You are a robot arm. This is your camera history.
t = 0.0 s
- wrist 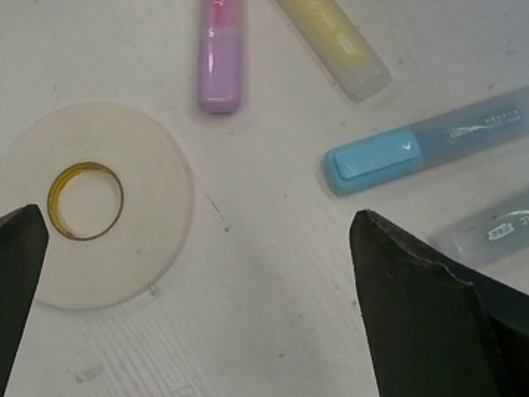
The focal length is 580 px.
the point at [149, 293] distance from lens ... 12 in
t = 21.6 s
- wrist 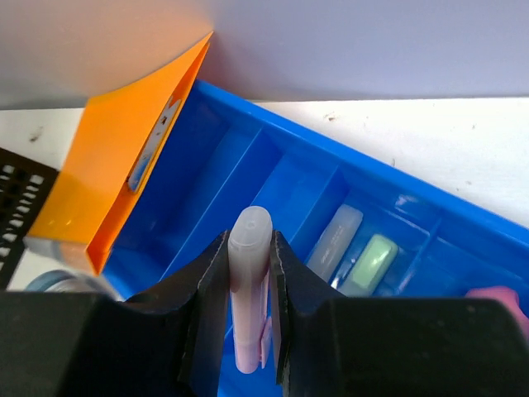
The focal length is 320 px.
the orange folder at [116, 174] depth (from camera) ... 11 in
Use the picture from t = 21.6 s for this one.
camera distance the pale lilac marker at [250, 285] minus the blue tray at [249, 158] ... -7 in
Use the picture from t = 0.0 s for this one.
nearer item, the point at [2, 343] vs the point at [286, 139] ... The point at [2, 343]
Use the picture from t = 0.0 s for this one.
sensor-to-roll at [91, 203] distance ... 12 in
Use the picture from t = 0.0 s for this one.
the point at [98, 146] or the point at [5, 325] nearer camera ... The point at [5, 325]
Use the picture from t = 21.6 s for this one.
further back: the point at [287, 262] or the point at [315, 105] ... The point at [315, 105]
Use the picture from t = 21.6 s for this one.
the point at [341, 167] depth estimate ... 10 in
